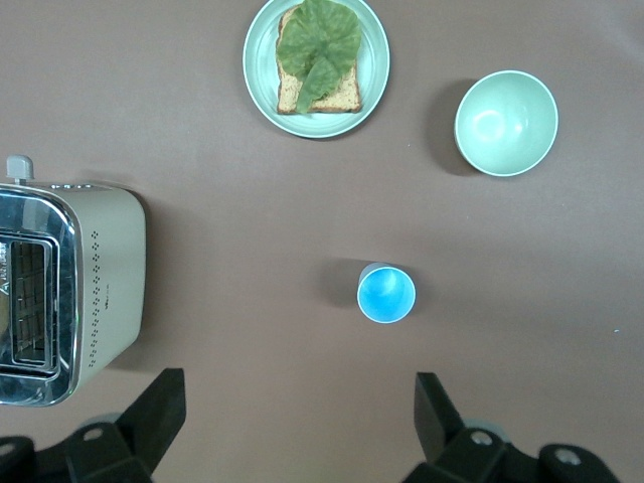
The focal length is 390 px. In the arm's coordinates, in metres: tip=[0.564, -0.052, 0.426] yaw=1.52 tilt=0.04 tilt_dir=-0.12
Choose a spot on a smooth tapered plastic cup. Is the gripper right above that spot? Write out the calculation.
Smooth tapered plastic cup: pixel (385, 289)
Going straight down, the gripper lands at: (319, 251)
Error right in the picture: about 0.098 m
Error up in the picture: about -0.056 m
Picture right, in the arm's axes = (cos(yaw), sin(yaw)) = (cos(1.52), sin(1.52)) = (0.051, 0.999)
Picture up, in the arm's axes = (-sin(yaw), cos(yaw)) = (-0.999, 0.051)
Move = error right * picture right + error up * picture up = 0.098 * (0.051, 0.999) + (-0.056) * (-0.999, 0.051) = (0.061, 0.095) m
New position = tip + move = (0.564, -0.052) + (0.061, 0.095) = (0.625, 0.043) m
Length of the move = sqrt(0.061^2 + 0.095^2) = 0.113 m
Lined up (within 0.02 m)? 0.113 >= 0.02, so no
